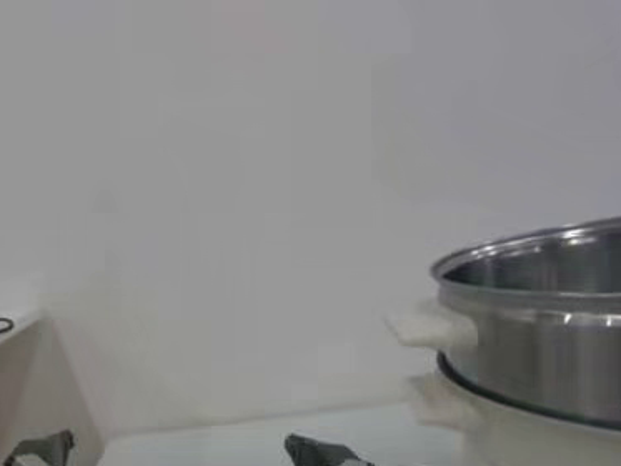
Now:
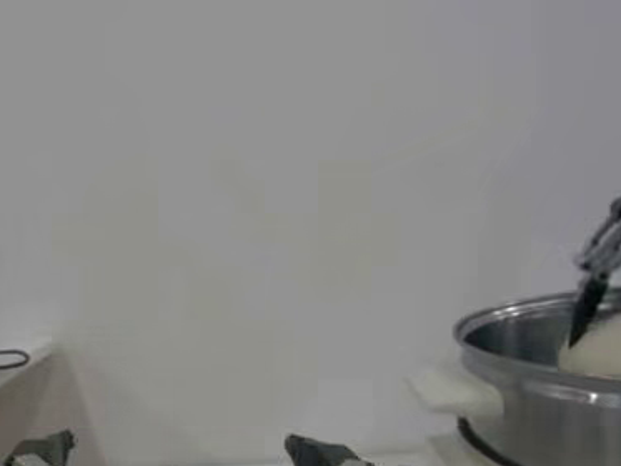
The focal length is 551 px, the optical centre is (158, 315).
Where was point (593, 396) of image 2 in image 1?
[566, 317]
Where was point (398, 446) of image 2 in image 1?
[386, 396]
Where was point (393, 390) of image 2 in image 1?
[380, 340]
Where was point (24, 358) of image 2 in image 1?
[8, 324]
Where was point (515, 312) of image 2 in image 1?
[492, 250]
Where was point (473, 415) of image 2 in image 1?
[449, 347]
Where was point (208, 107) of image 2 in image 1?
[184, 62]
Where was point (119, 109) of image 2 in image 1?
[93, 69]
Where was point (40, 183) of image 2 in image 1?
[18, 150]
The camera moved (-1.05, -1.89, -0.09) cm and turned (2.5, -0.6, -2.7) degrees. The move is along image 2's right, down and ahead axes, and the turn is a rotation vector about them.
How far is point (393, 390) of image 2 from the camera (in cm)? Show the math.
Same point in image 1: (380, 340)
Lens distortion: small
Without the rotation = (380, 340) rotated by (-2.5, 0.6, 2.7) degrees = (385, 375)
Disparity in y = 375 - 390 = -15 px
Pixels from centre = 375 - 315 = 60 px
Depth = (focal length × move down - pixels from centre × move ahead) / disparity = (551 × (-1.89) - 60 × (-0.09)) / (-15) = (-1041.39 - (-5.4)) / (-15) = -1035.99 / (-15) = 69.1 cm
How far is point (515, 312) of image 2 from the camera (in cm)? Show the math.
Same point in image 1: (492, 250)
Lens distortion: small
Without the rotation = (492, 250) rotated by (-2.5, 0.6, 2.7) degrees = (501, 290)
Disparity in y = 290 - 312 = -22 px
Pixels from centre = 290 - 315 = -25 px
Depth = (focal length × move down - pixels from centre × move ahead) / disparity = (551 × (-1.89) - (-25) × (-0.09)) / (-22) = (-1041.39 - 2.25) / (-22) = -1043.64 / (-22) = 47.4 cm
